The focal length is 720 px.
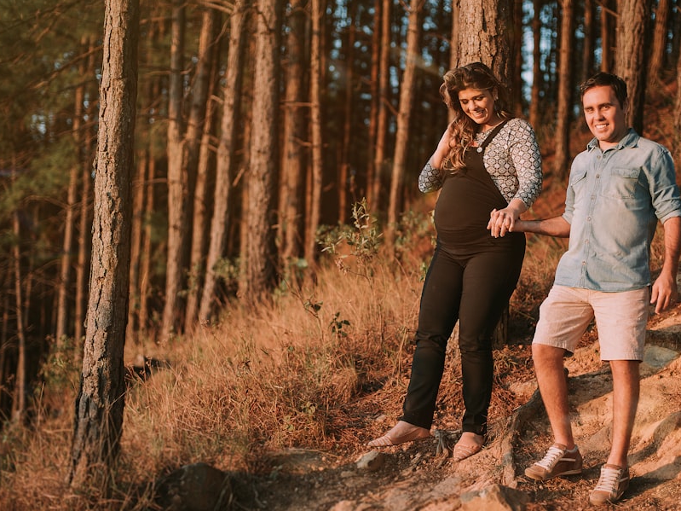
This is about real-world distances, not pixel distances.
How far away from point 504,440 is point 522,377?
1122mm

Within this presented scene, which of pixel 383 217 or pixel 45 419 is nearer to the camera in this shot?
pixel 45 419

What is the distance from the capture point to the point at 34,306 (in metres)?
28.0

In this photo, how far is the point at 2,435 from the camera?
9208 millimetres

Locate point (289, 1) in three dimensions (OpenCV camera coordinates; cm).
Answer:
(-102, -508, 1449)

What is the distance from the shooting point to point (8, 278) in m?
19.4

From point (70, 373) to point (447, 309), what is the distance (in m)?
5.50

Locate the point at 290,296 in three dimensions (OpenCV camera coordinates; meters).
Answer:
(-0.56, 0.46, 8.13)

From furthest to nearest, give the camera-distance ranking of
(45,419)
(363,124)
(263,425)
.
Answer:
(363,124)
(45,419)
(263,425)

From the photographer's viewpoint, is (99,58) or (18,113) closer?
(18,113)

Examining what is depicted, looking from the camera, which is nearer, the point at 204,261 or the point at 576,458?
the point at 576,458

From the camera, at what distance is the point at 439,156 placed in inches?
162

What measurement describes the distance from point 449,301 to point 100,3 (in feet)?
29.6

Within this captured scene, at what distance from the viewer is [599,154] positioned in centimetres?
349

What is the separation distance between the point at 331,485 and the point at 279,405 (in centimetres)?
90

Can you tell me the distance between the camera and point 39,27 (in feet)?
37.9

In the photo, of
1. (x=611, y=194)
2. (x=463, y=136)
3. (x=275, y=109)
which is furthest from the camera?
(x=275, y=109)

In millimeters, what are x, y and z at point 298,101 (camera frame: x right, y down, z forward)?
(-734, -2714, 12799)

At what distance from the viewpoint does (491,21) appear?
532 centimetres

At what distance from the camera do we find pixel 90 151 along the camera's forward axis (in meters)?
14.9

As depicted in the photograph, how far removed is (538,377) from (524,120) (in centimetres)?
143

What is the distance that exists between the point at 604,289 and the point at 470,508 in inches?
49.7

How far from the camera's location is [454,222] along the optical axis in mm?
4008
